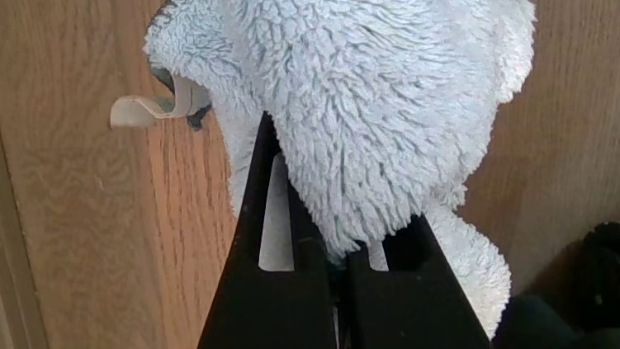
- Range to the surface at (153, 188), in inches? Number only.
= 19.8
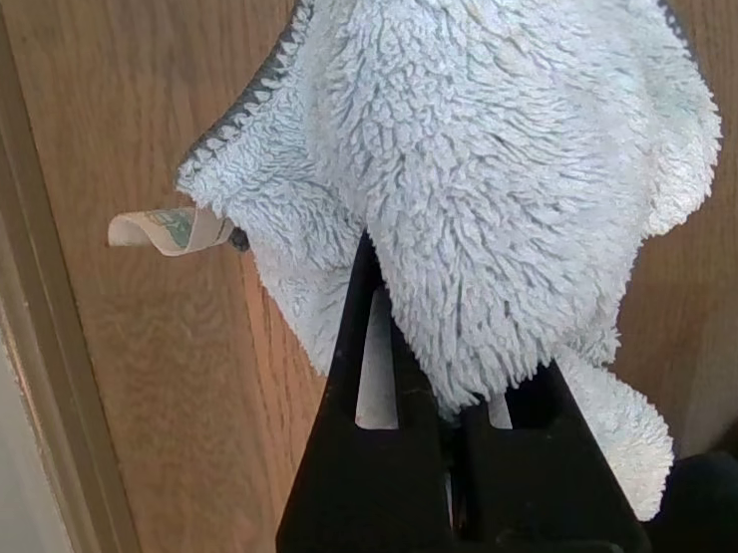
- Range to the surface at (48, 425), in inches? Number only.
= 19.7
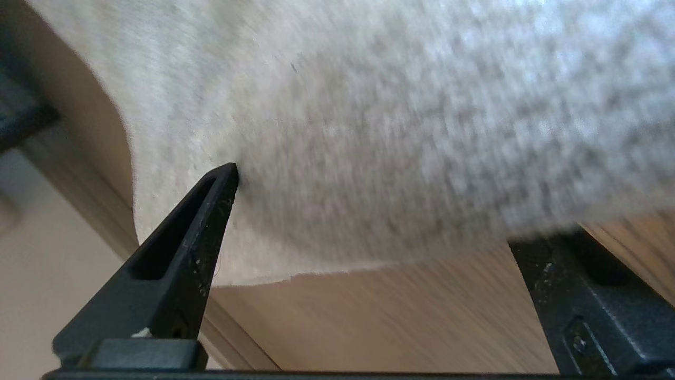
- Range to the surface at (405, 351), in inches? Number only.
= 10.0
